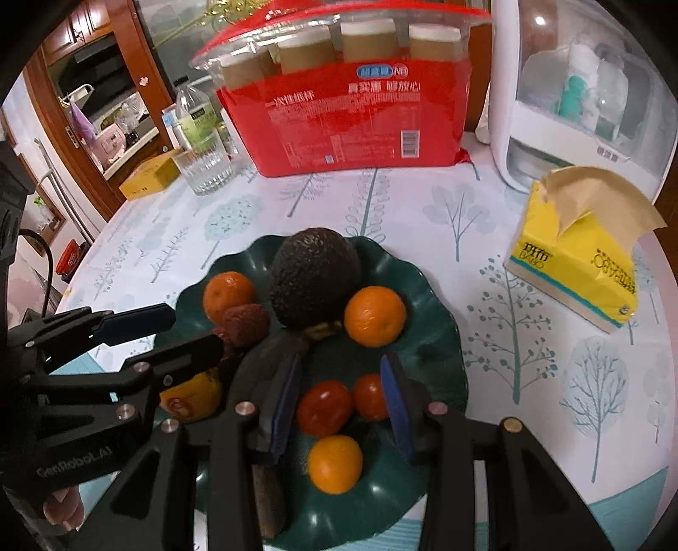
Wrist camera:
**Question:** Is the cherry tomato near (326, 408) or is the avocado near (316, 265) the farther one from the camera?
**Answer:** Farther: the avocado

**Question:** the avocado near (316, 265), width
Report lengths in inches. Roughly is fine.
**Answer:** Maybe 2 inches.

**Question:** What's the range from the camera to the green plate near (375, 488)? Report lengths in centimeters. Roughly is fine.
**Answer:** Around 12 centimeters.

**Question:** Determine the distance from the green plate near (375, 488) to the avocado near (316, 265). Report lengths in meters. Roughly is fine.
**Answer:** It comes to 0.14 meters.

